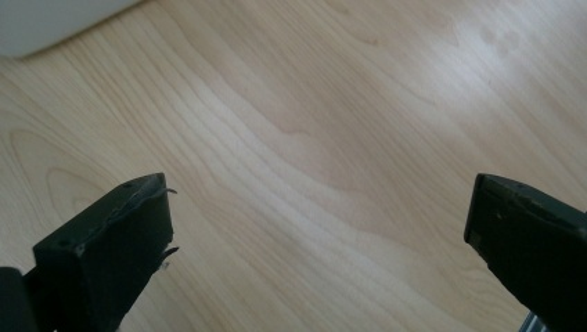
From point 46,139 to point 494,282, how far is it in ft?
0.966

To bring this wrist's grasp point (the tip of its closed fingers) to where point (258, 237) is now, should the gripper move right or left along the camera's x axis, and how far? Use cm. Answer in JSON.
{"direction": "left", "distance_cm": 2.9}

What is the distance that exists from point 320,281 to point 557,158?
225 millimetres

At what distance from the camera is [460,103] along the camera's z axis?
236 mm

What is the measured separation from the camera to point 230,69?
0.199 metres

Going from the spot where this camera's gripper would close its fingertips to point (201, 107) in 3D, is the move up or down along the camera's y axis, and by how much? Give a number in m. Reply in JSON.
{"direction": "up", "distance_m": 0.043}

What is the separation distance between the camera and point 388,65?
0.752ft

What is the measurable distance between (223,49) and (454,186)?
0.620ft

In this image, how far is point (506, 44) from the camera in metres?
0.264

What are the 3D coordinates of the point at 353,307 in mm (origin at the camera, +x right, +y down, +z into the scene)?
(36, 85, 180)

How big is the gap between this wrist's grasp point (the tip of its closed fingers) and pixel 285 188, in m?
0.078

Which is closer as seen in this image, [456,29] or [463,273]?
[463,273]

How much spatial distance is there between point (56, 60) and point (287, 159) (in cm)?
14.9

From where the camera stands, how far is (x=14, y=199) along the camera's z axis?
15.5 centimetres

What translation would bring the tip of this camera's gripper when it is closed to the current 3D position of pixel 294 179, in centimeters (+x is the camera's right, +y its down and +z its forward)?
(-0.8, 0.2, 7.9)

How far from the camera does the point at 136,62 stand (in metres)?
0.186

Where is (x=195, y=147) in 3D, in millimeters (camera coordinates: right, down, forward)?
(-59, -11, 182)

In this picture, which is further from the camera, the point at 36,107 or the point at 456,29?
the point at 456,29

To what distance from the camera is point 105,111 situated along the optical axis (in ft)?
0.576

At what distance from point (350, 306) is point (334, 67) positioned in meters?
0.161

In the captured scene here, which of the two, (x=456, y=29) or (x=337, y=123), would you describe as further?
(x=456, y=29)

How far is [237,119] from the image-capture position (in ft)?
0.630

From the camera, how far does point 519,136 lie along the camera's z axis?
24.3cm

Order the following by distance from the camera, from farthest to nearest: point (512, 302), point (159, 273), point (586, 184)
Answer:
1. point (586, 184)
2. point (512, 302)
3. point (159, 273)

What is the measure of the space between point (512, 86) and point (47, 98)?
0.339m

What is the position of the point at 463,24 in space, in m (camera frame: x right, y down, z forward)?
(0.147, -0.123, 0.259)

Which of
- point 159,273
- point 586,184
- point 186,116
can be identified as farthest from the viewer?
point 586,184
